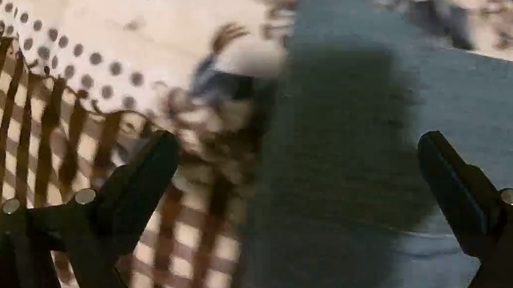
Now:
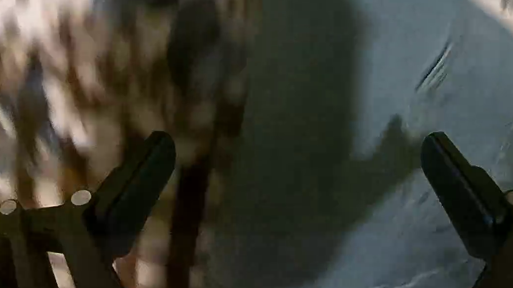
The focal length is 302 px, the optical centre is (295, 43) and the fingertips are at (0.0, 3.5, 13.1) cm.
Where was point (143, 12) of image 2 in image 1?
[229, 92]
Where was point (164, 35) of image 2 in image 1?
[248, 111]
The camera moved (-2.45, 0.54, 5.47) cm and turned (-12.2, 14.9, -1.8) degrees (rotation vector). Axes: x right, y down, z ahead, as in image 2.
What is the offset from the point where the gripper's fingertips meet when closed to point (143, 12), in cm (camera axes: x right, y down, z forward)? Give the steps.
Same point in image 1: (229, 92)
Lens distortion: too large to triangulate
Depth: about 12.0 cm
Right of the camera: about -6.7 cm
Down from the camera: about -1.4 cm
From the fingertips = (right, down, depth) - fingertips = (-6.7, -1.4, 12.0) - (0.0, 3.5, 13.1) = (-6.7, -4.9, -1.1) cm
Between the fingers? no
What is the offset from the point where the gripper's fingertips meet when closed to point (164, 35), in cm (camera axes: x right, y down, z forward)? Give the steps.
Same point in image 1: (248, 111)
Lens distortion: too large to triangulate
Depth: about 12.3 cm
Right of the camera: about -5.8 cm
Down from the camera: about -0.4 cm
From the fingertips = (right, down, depth) - fingertips = (-5.8, -0.4, 12.3) - (0.0, 3.5, 13.1) = (-5.8, -3.9, -0.8) cm
Between the fingers? no
